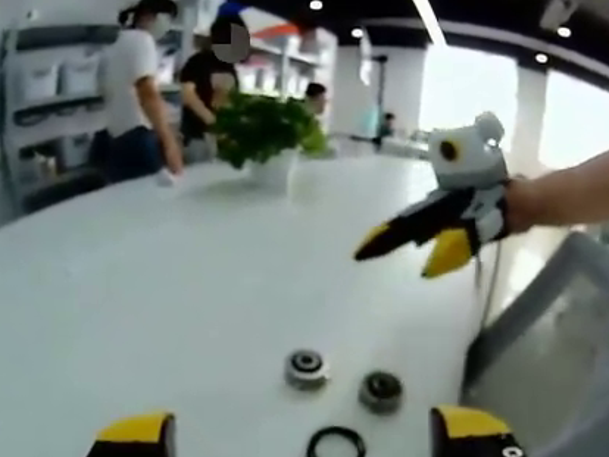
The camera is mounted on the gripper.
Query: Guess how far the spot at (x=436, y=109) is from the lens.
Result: Roughly 455.1cm.
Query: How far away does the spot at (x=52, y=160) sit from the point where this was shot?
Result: Roughly 150.7cm.
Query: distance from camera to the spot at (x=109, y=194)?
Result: Roughly 92.0cm.
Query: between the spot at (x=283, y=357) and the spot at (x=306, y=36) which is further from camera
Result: The spot at (x=306, y=36).
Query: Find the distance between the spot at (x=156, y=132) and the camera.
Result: Roughly 110.5cm.
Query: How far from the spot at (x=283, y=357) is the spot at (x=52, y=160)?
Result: Roughly 208.9cm.
